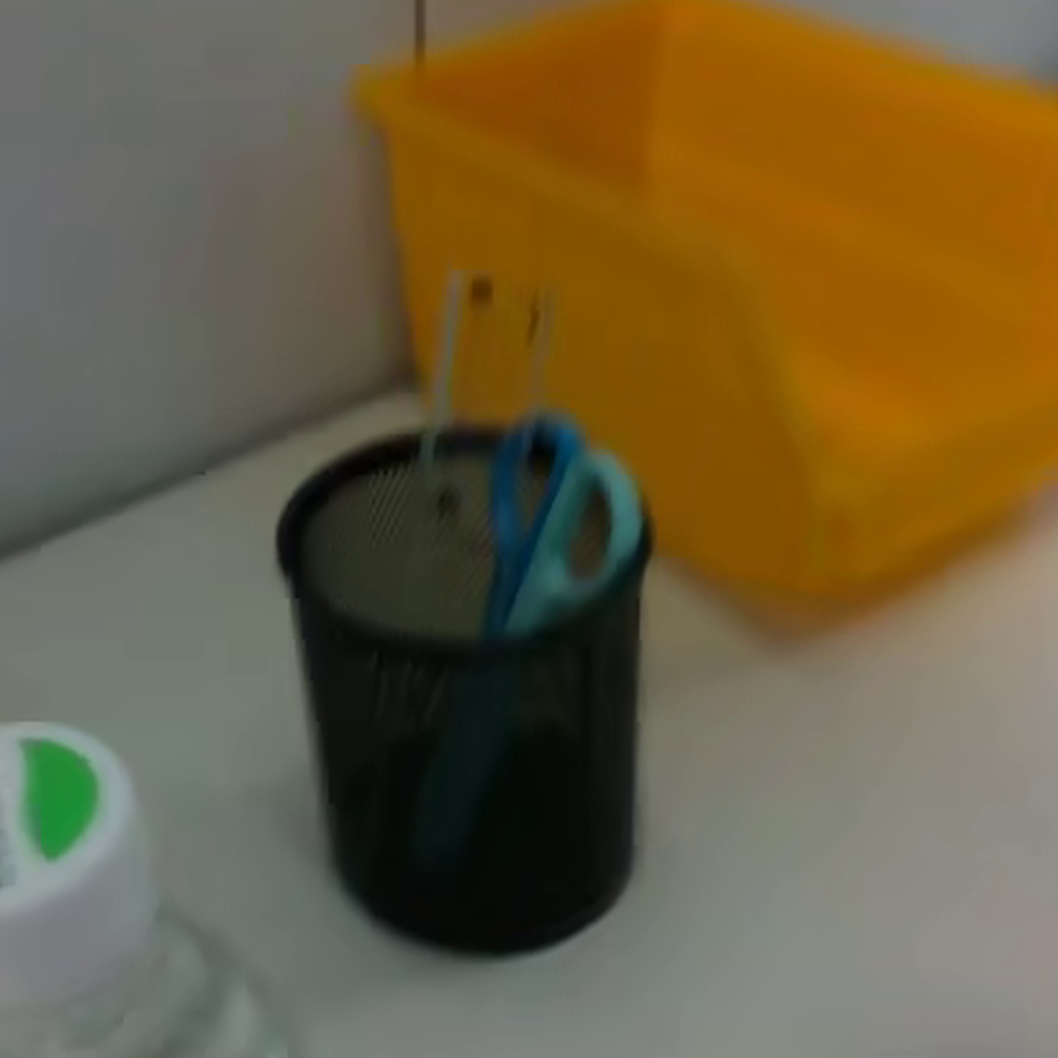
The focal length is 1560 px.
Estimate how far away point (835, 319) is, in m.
0.553
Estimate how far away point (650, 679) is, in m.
0.471
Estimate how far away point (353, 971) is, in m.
0.390
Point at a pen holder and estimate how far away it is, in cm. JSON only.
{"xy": [486, 728], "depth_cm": 33.3}
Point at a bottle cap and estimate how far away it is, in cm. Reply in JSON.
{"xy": [14, 858], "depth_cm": 18.6}
